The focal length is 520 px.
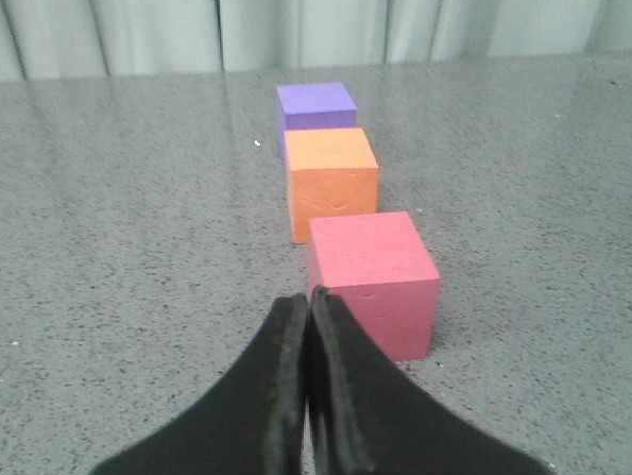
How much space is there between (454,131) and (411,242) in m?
0.282

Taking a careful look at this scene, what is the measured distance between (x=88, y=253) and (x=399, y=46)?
487mm

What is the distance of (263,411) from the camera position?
7.2cm

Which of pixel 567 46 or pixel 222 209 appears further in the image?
pixel 567 46

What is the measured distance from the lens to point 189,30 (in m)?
0.635

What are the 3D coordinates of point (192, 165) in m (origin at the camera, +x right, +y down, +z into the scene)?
(-0.114, -0.067, 0.476)

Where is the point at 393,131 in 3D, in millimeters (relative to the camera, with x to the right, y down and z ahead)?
(80, -109, 531)

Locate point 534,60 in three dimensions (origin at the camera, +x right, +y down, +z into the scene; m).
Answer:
(0.292, -0.237, 0.693)

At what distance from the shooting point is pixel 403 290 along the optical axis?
26.6 cm

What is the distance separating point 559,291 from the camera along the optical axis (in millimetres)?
343

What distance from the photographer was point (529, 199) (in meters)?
0.431

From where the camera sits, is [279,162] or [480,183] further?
[279,162]

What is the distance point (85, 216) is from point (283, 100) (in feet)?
0.615

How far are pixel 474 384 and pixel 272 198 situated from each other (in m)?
0.219

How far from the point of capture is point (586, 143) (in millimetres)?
506

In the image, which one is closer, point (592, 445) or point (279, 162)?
point (592, 445)

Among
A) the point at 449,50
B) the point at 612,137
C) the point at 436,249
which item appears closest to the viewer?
the point at 436,249

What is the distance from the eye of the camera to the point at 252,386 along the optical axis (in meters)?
0.080

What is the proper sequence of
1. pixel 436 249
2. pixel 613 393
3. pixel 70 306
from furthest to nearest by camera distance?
pixel 436 249, pixel 70 306, pixel 613 393

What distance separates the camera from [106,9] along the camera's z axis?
61.4 cm

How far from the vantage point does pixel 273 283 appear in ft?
1.146

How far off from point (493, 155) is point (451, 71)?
0.717 ft

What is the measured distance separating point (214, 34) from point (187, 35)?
33mm
